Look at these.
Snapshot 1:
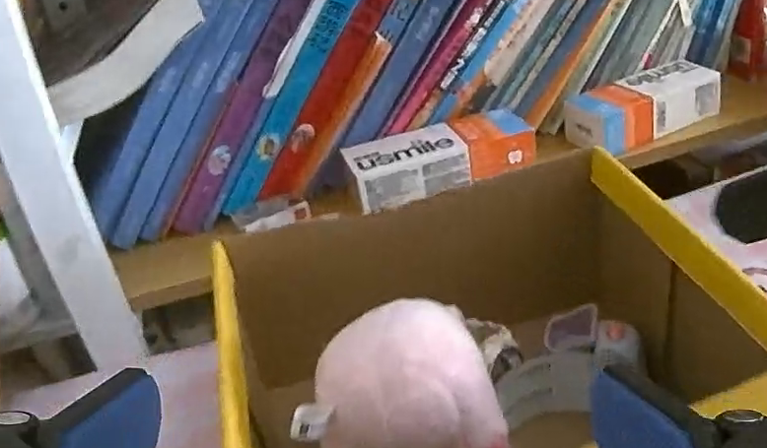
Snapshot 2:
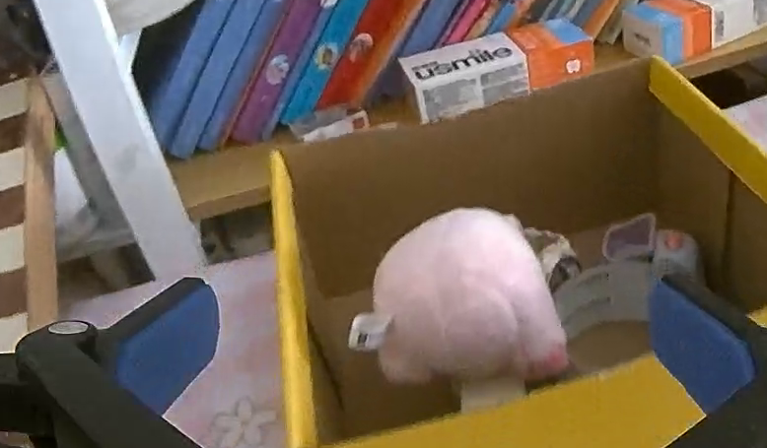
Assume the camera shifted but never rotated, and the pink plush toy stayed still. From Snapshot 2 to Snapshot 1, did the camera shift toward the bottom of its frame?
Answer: No.
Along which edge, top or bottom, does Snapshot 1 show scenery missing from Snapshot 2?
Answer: Top.
